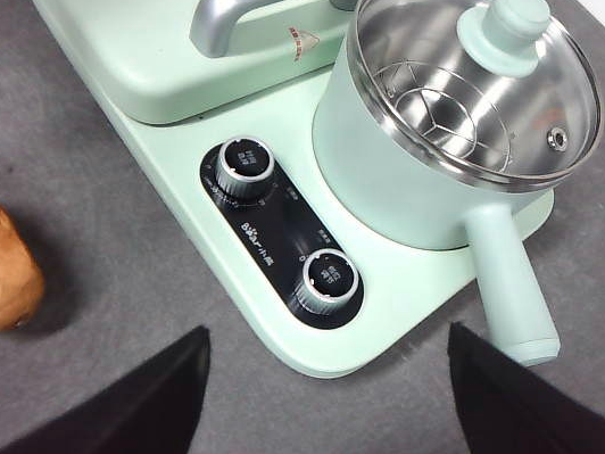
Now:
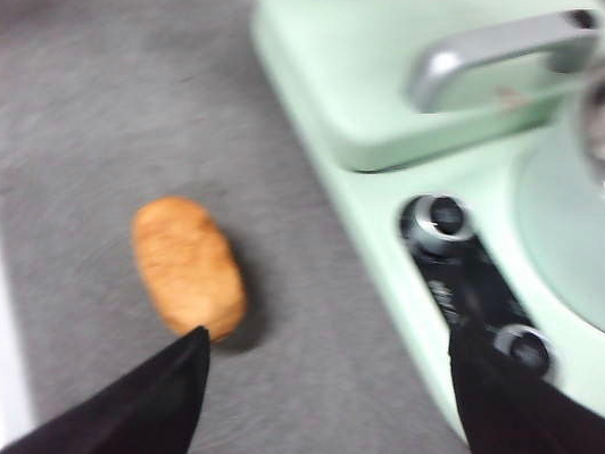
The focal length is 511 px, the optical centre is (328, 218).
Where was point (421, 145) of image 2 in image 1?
[216, 91]
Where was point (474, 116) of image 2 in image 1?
[266, 58]
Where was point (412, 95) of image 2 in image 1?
[197, 38]
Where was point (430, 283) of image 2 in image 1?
[241, 227]
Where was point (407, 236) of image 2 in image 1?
[214, 184]
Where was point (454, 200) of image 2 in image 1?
[257, 143]
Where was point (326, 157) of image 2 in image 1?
[118, 113]
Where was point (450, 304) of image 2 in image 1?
[262, 243]
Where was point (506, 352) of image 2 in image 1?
[316, 278]
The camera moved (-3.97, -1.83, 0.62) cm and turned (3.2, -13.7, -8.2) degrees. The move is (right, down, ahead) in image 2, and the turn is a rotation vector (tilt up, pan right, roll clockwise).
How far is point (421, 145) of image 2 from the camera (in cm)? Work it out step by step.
In image 1: (216, 91)
Lens distortion: small
Without the rotation = (216, 91) rotated by (-3.2, 13.7, 8.2) degrees = (357, 117)
Shift in x = 357 - 421 = -64 px
Pixels from centre = 357 - 328 = 29 px
Depth = (focal length * move right - pixels from centre * move ahead) / shift = (511 * (-3.97) - 29 * 0.62) / (-64) = (-2028.67 - 17.98) / (-64) = -2046.65 / (-64) = 32.0 cm
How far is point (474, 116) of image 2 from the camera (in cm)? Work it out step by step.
In image 1: (266, 58)
Lens distortion: small
Without the rotation = (266, 58) rotated by (-3.2, 13.7, 8.2) degrees = (410, 90)
Shift in x = 410 - 474 = -64 px
Pixels from centre = 410 - 328 = 82 px
Depth = (focal length * move right - pixels from centre * move ahead) / shift = (511 * (-3.97) - 82 * 0.62) / (-64) = (-2028.67 - 50.84) / (-64) = -2079.51 / (-64) = 32.5 cm
